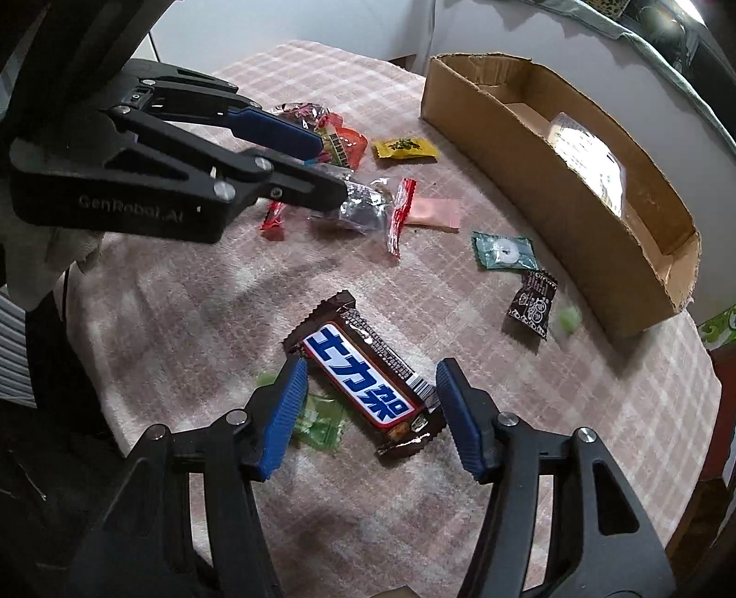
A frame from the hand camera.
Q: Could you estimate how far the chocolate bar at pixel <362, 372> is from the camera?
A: 11.8 cm
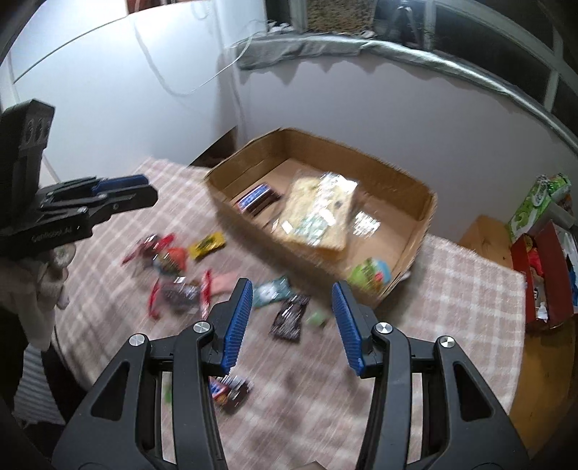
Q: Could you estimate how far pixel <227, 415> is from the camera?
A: 15.1 cm
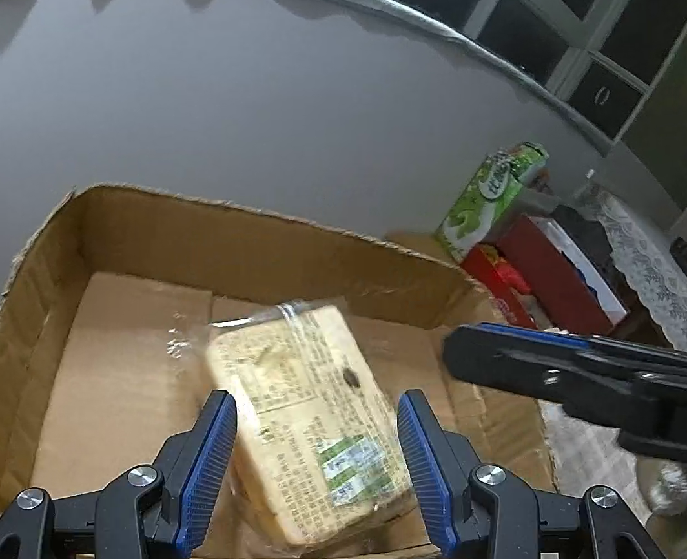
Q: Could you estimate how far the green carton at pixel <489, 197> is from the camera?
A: 80.6 cm
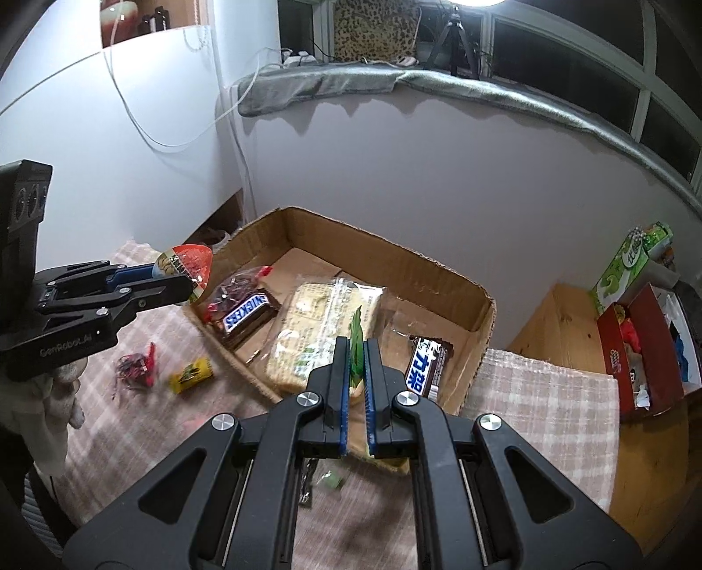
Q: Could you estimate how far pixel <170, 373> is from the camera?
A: 22.7 cm
